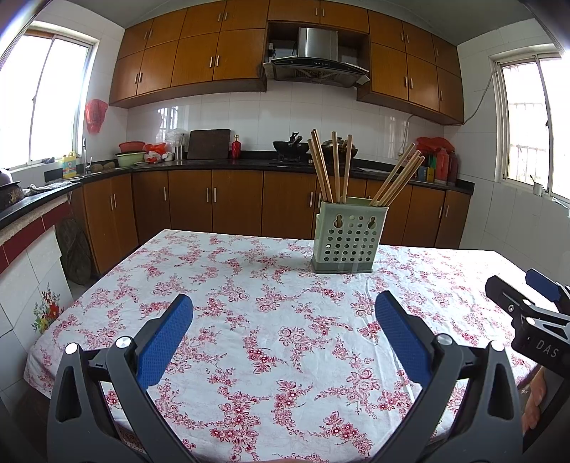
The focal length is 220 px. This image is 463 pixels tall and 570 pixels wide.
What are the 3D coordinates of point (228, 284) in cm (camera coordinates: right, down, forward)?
(-9.4, 8.8, 35.6)

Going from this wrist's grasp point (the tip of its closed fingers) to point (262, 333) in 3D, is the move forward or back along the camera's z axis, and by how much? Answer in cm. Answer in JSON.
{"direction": "forward", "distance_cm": 12.7}

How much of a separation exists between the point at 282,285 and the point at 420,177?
2066mm

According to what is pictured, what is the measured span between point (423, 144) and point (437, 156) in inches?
8.88

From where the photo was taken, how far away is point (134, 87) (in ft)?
4.439

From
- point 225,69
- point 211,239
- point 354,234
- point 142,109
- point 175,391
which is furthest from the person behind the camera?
point 142,109

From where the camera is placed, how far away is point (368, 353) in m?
0.228

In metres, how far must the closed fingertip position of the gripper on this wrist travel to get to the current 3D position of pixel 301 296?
0.223

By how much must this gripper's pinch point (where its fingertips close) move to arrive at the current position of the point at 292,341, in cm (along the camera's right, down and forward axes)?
(1.0, 10.1, 11.8)

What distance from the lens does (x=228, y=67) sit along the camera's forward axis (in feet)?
4.431

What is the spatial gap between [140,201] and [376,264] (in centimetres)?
178.7

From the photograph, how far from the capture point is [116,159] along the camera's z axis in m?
1.689

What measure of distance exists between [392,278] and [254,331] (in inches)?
11.75

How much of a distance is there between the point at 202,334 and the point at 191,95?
2247 millimetres

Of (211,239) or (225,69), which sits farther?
(225,69)

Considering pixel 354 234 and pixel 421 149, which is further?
pixel 421 149

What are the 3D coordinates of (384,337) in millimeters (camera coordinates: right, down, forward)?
(136, 144, 251)

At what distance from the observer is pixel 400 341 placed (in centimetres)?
7.8

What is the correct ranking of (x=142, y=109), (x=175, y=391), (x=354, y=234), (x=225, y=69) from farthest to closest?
(x=142, y=109) → (x=225, y=69) → (x=354, y=234) → (x=175, y=391)

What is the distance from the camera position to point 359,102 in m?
1.763

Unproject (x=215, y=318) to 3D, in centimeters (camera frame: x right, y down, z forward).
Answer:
(-9.4, 11.8, 27.4)

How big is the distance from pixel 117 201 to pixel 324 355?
5.698ft

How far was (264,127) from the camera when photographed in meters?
1.859

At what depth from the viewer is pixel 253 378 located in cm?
19.1

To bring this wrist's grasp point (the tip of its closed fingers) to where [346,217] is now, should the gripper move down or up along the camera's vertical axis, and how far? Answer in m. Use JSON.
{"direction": "up", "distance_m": 0.060}

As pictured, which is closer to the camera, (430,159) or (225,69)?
(225,69)

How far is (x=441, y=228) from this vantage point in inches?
62.23
